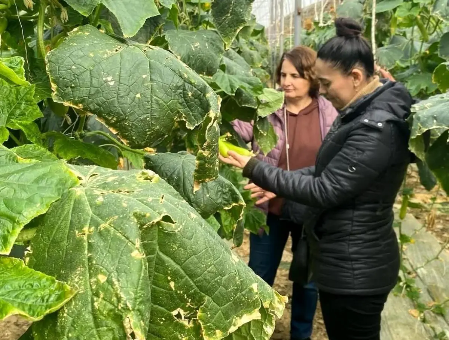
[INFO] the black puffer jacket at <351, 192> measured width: 1.5 feet
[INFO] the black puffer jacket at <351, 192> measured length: 2.1 feet
